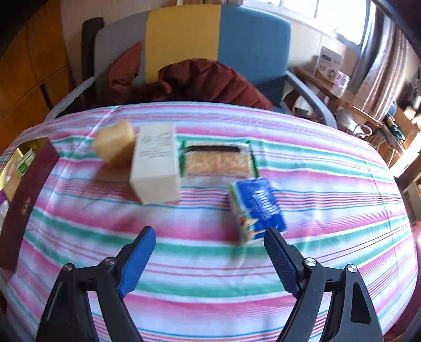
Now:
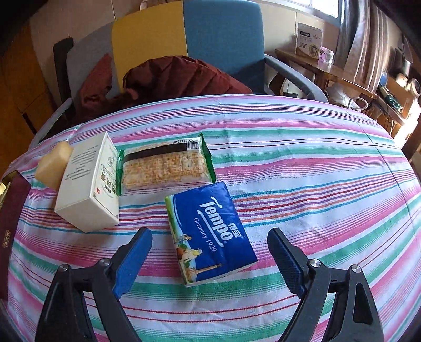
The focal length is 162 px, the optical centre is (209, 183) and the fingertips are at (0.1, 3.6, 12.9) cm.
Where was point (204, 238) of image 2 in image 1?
[258, 212]
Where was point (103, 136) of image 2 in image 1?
[172, 126]
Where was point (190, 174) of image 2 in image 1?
[242, 170]
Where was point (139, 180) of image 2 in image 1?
[202, 168]
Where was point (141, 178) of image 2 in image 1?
[204, 166]
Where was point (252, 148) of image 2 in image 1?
[279, 158]
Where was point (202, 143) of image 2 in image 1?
[250, 149]
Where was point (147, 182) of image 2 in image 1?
[209, 170]
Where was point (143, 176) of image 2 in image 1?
[205, 165]
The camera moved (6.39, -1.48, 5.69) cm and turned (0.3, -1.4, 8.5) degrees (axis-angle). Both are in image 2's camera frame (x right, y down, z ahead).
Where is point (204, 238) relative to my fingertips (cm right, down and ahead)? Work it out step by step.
In image 1: (258, 212)
Lens distortion: small
Without the rotation = (258, 212) rotated by (-0.3, 1.4, -8.5) degrees = (266, 205)
Shift in x = 266 − 204 = 62 px
Pixels from centre = 266 − 209 = 57 px
Depth = (focal length × move right − pixels from centre × move ahead) ÷ shift = (162 × 6.39 − 57 × 5.69) ÷ 62 = (1035.18 − 324.33) ÷ 62 = 710.85 ÷ 62 = 11.5 cm
Right of the camera ≈ -0.4 cm
Down from the camera ≈ 4.1 cm
From the fingertips = (right, down, depth) − fingertips = (-0.4, 4.1, 11.5) − (0.1, 3.6, 12.9) = (-0.5, 0.5, -1.4) cm
If I closed now, would that point be between the fingertips? yes
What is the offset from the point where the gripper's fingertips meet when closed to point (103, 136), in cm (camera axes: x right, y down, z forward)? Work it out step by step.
In image 1: (172, 126)
Lens distortion: too large to triangulate
Depth ≈ 14.6 cm
Right of the camera ≈ -11.8 cm
Down from the camera ≈ -5.2 cm
From the fingertips = (right, down, depth) − fingertips = (-11.8, -5.2, 14.6) − (0.1, 3.6, 12.9) = (-11.9, -8.8, 1.7) cm
If I closed now, would that point be between the fingertips? no
